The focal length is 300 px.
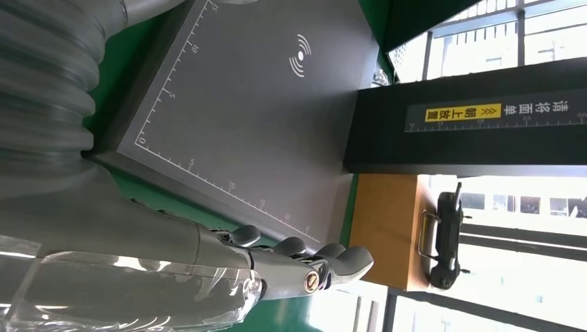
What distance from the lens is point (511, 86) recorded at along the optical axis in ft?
1.28

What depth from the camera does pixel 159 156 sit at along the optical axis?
222 mm

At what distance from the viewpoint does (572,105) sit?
345mm

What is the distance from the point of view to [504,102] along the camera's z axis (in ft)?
1.26

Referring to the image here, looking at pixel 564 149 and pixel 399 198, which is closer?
pixel 564 149

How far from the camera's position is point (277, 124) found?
33.7 cm

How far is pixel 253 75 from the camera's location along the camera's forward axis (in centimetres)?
30.5

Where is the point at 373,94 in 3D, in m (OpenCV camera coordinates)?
(0.136, -0.127, 0.501)

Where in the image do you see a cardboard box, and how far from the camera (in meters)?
(387,232), 0.538 meters

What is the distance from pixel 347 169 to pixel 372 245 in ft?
0.53

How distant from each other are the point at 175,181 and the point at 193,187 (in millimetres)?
17

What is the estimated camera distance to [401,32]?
701 millimetres

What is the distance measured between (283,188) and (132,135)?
17.8 centimetres

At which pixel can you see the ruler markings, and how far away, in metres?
[188,170], 0.243 metres

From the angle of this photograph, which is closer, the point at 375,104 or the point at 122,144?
the point at 122,144

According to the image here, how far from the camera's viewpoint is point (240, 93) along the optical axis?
0.29 metres

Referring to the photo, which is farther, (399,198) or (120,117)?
(399,198)

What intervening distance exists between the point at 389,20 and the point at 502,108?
47.3 cm

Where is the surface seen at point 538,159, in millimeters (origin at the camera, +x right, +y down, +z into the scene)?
(285, -12, 341)
